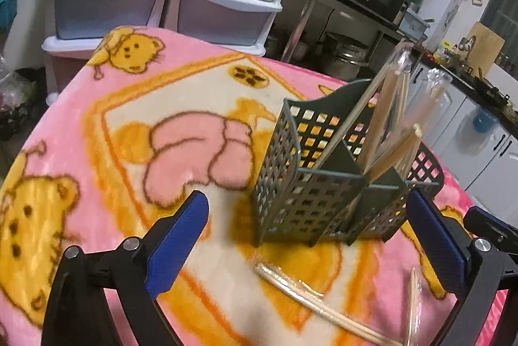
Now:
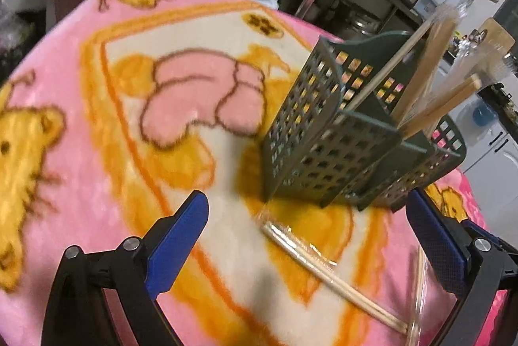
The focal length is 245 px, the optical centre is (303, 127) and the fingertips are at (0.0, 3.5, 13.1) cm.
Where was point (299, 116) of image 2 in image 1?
[274, 174]
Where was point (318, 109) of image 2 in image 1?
[285, 169]
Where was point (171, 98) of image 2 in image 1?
[167, 162]
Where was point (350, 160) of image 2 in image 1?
[323, 206]
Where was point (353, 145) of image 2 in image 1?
[322, 195]
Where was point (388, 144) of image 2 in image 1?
[356, 190]
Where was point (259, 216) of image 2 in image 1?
[252, 260]
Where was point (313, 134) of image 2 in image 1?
[283, 190]
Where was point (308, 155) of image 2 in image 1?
[285, 207]
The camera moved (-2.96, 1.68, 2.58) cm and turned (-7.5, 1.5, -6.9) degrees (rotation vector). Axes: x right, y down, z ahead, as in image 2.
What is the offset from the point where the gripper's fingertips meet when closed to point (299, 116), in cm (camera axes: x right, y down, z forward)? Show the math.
Same point in image 1: (274, 174)
Lens distortion: small
With the camera's turn undone = (274, 174) rotated by (7.5, -1.5, 6.9) degrees = (265, 137)
Shift in x = 265 - 299 = -34 px
Pixels from centre = 265 - 303 = -38 px
Depth = (focal length · move right - pixels from centre · move ahead) / shift = (245 · (-2.96) - (-38) · 2.58) / (-34) = (-725.2 - (-98.04)) / (-34) = -627.16 / (-34) = 18.4 cm
Right of the camera = (x - centre x) · depth / focal length = (299 - 303) · 18.4 / 245 = -0.3 cm
Down from the camera = (y - centre y) · depth / focal length = (116 - 127) · 18.4 / 245 = -0.8 cm
Offset = (right, down, depth) - fingertips = (-0.3, -0.8, 18.4) - (0.0, 3.5, 13.1) = (-0.3, -4.3, 5.3) cm
Between the fingers? no
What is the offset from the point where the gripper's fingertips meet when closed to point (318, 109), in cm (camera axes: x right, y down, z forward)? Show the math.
Same point in image 1: (285, 169)
Lens distortion: small
With the camera's turn undone = (285, 169) rotated by (7.5, -1.5, 6.9) degrees = (276, 134)
Shift in x = 276 - 318 = -42 px
Pixels from centre = 276 - 303 = -27 px
Depth = (focal length · move right - pixels from centre · move ahead) / shift = (245 · (-2.96) - (-27) · 2.58) / (-42) = (-725.2 - (-69.66)) / (-42) = -655.54 / (-42) = 15.6 cm
Right of the camera = (x - centre x) · depth / focal length = (318 - 303) · 15.6 / 245 = 1.0 cm
Down from the camera = (y - centre y) · depth / focal length = (109 - 127) · 15.6 / 245 = -1.1 cm
Offset = (right, down, depth) - fingertips = (1.0, -1.1, 15.6) - (0.0, 3.5, 13.1) = (1.0, -4.6, 2.5) cm
Between the fingers? no
